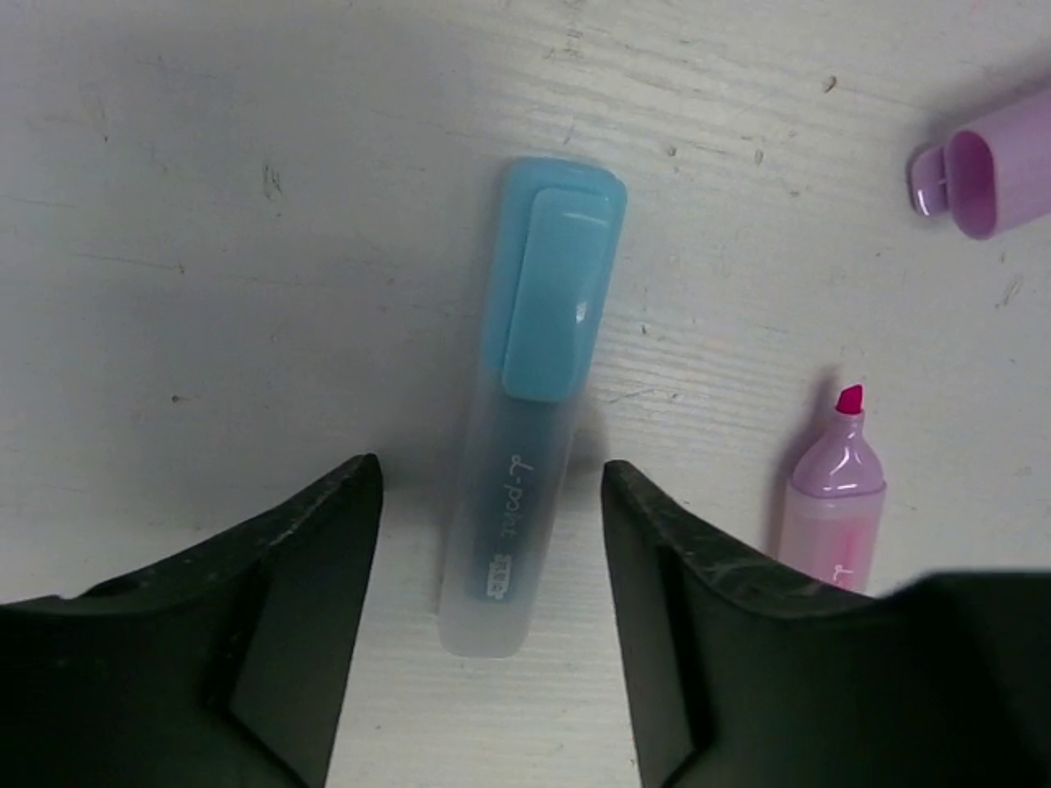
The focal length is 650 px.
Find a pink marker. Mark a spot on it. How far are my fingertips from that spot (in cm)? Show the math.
Where the fingertips would meet: at (490, 472), depth ≈ 14.9 cm
Pink marker: at (838, 488), depth ≈ 15.3 cm
Forward = object depth - fingertip depth = 15.3 - 14.9 = 0.4 cm
Right of the fingertips ≈ 8.3 cm
Down from the fingertips ≈ 0.4 cm
Straight-line distance = sqrt(forward^2 + right^2 + down^2) = sqrt(0.4^2 + 8.3^2 + 0.4^2) = 8.3 cm
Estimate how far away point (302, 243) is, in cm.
12.9
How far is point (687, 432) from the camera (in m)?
0.156
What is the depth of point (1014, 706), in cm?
3.2
